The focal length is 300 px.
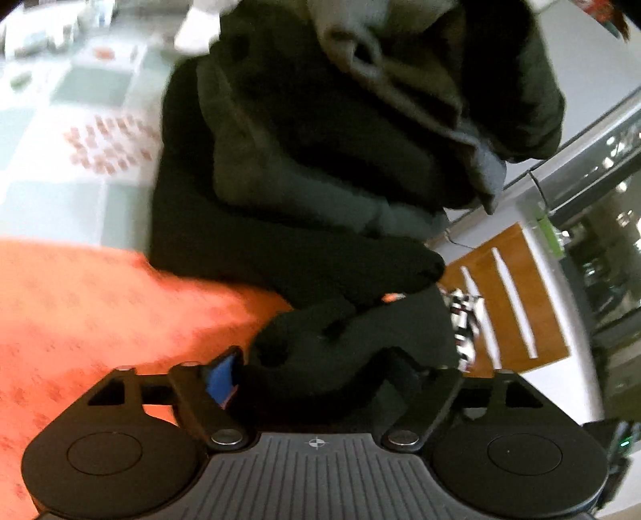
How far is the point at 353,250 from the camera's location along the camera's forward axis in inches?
7.44

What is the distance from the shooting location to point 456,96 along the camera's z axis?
106 millimetres

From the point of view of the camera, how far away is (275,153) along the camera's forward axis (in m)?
0.14

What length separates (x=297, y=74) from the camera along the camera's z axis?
11.6cm

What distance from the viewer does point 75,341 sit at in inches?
5.34

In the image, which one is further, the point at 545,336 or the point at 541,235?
the point at 541,235

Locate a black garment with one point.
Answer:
[353,332]

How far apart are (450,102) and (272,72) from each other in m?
0.09

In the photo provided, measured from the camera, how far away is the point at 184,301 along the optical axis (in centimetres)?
18.9

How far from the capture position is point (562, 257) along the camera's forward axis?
113.6 cm

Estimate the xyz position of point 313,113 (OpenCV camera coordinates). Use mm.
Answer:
(-2, -80, 128)

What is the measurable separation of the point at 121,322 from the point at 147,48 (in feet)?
1.39

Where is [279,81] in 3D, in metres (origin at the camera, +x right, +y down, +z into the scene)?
(-0.018, -0.099, 0.126)

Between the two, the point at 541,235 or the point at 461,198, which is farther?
the point at 541,235

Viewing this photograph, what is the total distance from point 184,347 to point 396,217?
0.554 ft

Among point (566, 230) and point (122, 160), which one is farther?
point (566, 230)

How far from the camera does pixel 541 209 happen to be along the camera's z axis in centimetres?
104.3

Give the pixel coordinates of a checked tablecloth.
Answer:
[60,168]

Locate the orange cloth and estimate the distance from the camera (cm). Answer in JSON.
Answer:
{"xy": [100, 312], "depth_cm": 15.3}
